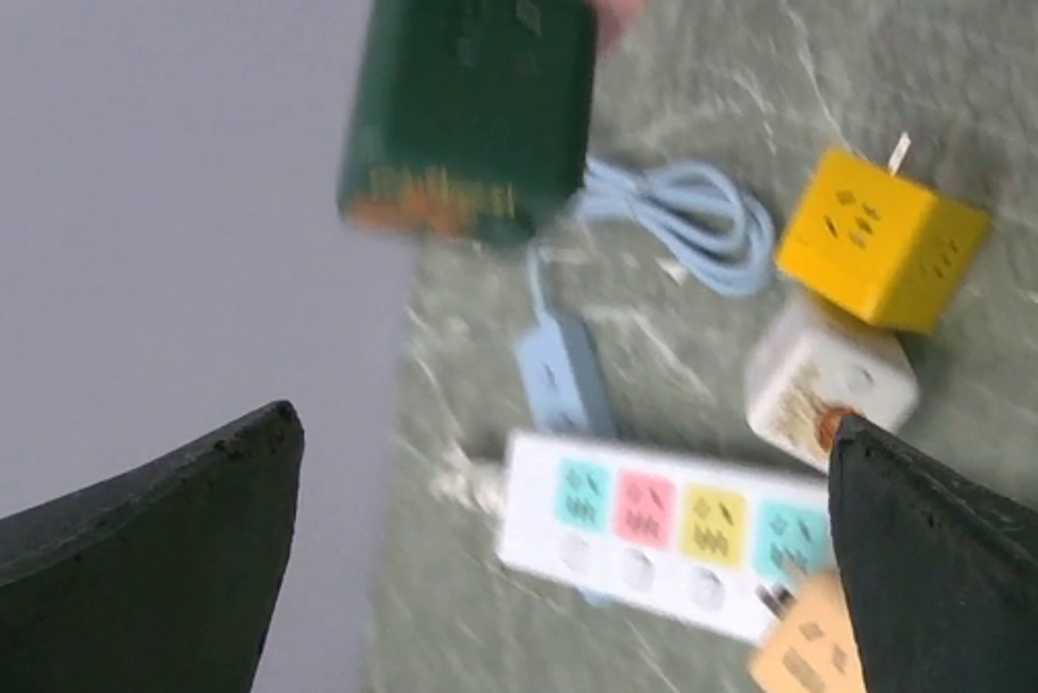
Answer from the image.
[request] Were the wrist camera rolled upside down about its lens axis, would the long white power strip show up to the right or left of the yellow cube at column 880, row 241?
[reply] Right
[request] Is there more horizontal room between the yellow cube at column 880, row 241 and the right edge of the photo than between it and the left edge?
[reply] No
